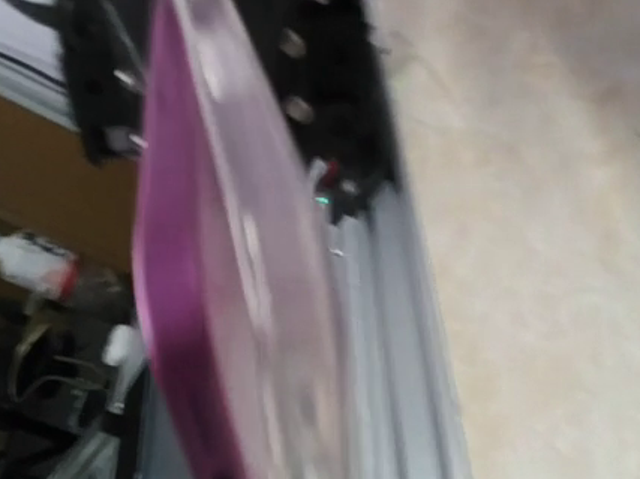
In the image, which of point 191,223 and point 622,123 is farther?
point 622,123

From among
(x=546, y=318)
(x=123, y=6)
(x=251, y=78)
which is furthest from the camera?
(x=546, y=318)

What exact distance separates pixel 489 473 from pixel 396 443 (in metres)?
0.075

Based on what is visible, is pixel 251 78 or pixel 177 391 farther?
pixel 251 78

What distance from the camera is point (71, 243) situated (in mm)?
1693

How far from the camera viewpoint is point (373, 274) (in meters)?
0.485

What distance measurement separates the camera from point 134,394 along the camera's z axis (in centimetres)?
82.8

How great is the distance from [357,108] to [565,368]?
14.3 cm

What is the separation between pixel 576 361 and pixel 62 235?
154.4 centimetres

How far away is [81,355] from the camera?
327.5cm

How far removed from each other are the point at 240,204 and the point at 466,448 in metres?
0.270

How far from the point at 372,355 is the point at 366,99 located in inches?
8.75

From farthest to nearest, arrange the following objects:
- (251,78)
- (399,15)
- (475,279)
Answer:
(399,15) → (475,279) → (251,78)

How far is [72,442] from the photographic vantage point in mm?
3426

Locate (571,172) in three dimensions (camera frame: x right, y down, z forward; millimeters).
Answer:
(120, -31, 354)

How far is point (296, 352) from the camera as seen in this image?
100 mm

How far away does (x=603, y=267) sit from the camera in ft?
1.020

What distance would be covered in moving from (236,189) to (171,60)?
0.103ft

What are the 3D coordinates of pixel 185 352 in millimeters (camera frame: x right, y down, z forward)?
(-15, 13, 84)

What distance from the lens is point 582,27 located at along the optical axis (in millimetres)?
392

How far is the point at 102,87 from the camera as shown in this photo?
0.240m

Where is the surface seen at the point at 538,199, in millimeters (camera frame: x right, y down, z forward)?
(108, -19, 369)
